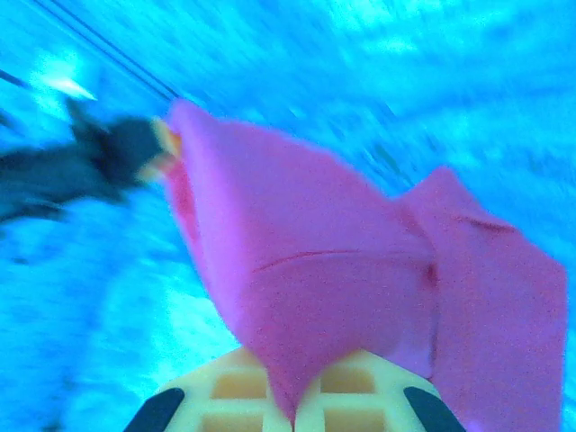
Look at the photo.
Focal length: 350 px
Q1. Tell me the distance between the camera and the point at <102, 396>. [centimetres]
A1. 57.3 centimeters

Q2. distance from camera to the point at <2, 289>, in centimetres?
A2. 58.2 centimeters

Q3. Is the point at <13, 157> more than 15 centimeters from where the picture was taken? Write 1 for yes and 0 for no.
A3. 1

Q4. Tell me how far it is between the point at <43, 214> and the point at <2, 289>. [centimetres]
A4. 41.2 centimeters

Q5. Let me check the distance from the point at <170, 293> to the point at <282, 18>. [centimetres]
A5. 47.5 centimeters

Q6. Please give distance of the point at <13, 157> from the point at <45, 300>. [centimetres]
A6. 46.4 centimeters

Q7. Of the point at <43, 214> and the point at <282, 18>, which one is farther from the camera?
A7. the point at <282, 18>

